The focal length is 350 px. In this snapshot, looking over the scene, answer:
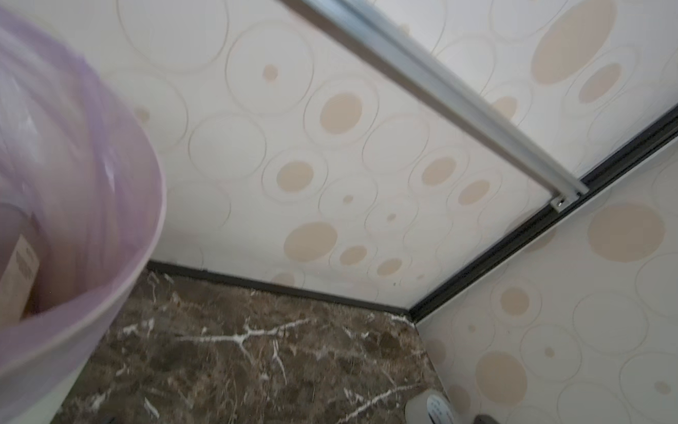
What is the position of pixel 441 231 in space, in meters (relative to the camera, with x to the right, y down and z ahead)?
(0.205, 0.041, 0.744)

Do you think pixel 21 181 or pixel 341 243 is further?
pixel 341 243

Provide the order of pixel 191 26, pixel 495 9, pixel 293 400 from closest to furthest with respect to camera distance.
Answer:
1. pixel 191 26
2. pixel 495 9
3. pixel 293 400

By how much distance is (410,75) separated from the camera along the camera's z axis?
430 millimetres

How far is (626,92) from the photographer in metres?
0.618

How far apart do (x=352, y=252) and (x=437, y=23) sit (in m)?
0.400

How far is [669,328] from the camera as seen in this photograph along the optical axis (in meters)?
0.625

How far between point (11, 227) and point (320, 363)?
0.483 metres

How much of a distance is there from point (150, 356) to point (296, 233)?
0.987 feet

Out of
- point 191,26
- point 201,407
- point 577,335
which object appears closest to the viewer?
point 191,26

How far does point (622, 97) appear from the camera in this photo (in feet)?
2.050

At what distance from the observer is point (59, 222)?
0.861 feet

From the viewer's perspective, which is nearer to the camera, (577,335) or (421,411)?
(421,411)

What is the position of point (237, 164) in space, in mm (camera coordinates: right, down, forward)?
(-146, -62, 479)

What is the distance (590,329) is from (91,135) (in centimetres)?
83.0

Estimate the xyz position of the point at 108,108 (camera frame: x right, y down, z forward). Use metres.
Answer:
(-0.160, -0.067, 0.224)

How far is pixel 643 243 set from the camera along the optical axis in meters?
0.679

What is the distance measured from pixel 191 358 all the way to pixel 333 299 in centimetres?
35.1

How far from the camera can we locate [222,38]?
367 mm

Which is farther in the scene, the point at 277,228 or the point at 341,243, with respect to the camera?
the point at 341,243

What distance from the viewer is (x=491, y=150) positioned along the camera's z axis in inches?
24.47

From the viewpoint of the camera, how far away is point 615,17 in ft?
1.677

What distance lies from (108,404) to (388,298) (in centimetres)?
65.2
